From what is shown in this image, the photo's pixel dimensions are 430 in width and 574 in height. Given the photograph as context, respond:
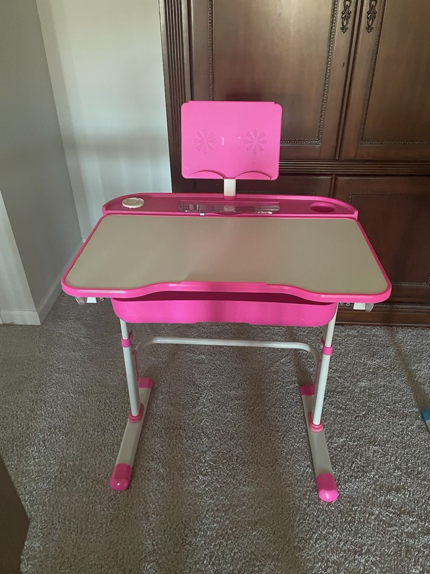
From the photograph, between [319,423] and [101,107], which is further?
[101,107]

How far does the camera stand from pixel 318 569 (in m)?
1.10

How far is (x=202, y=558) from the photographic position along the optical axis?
112 centimetres

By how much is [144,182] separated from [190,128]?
1118mm

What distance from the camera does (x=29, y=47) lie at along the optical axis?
6.14ft

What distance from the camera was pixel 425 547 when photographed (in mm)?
1146

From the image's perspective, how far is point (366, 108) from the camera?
4.94ft

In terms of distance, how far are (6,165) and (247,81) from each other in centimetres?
104

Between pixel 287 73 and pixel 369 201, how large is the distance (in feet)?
1.97

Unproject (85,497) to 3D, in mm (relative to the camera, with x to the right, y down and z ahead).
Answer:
(-399, 649, 1266)

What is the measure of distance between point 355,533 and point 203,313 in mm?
779

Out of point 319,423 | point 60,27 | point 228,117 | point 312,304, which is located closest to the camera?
point 312,304

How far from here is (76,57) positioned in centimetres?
200

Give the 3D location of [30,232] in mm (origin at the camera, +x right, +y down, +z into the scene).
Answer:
(-863, -256, 1922)

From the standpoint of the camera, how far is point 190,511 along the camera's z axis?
1.23 metres

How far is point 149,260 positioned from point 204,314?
200 mm

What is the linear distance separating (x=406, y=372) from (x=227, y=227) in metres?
1.09

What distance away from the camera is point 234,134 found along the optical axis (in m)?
1.23

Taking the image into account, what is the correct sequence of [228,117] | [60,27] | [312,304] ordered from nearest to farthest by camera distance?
[312,304]
[228,117]
[60,27]

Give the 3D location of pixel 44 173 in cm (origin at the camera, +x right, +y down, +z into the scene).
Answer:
(-85, -56, 204)

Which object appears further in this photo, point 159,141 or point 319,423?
point 159,141

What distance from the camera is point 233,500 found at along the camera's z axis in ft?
4.12

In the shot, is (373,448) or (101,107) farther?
(101,107)
